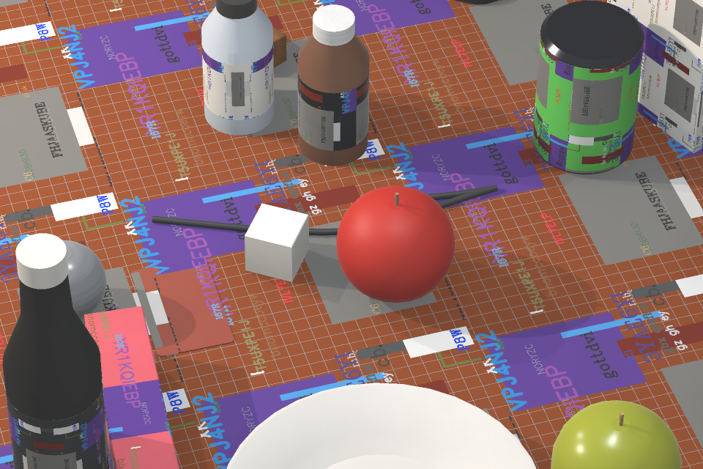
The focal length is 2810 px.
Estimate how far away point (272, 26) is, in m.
2.043
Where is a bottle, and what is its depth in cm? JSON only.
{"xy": [53, 368], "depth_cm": 169.6}
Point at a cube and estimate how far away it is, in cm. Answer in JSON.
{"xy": [277, 242], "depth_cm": 194.7}
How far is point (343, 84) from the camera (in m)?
2.002
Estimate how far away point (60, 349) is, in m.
1.693
